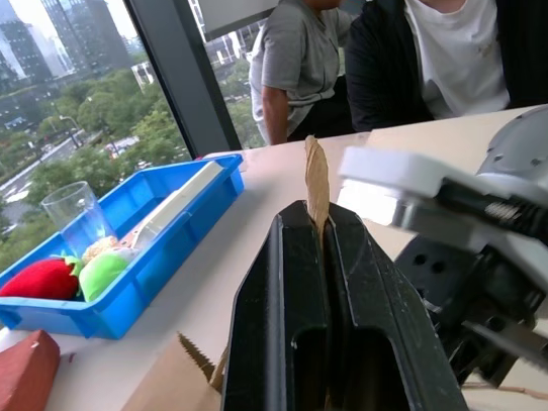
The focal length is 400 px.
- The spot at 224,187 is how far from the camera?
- 58.9 cm
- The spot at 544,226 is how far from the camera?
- 13.5 cm
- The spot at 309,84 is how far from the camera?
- 131.6 cm
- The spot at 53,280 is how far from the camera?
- 48.0 cm
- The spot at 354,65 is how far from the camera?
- 88.3 cm
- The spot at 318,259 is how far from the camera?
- 7.0 cm
